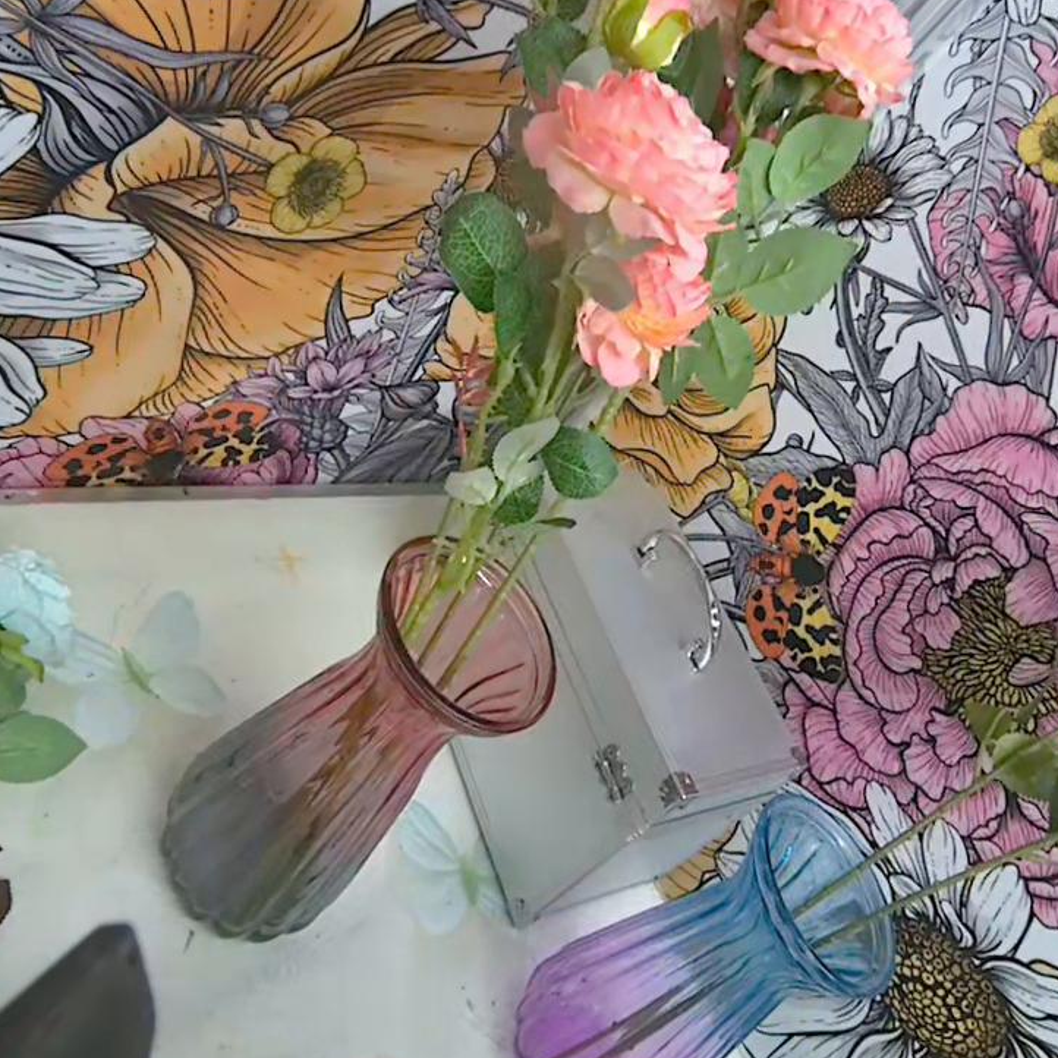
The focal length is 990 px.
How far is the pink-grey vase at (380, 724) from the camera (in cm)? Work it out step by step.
Actual span: about 23.2 cm
Opposite edges: (194, 916), (513, 588)
Span in the image = sqrt((513 - 194)^2 + (916 - 588)^2) = 458 px
Depth = focal length * actual span / span in the image = 990 * 23.2 / 458 = 50.1 cm
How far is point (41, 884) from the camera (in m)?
0.475
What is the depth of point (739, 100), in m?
0.460
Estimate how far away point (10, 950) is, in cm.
45.0
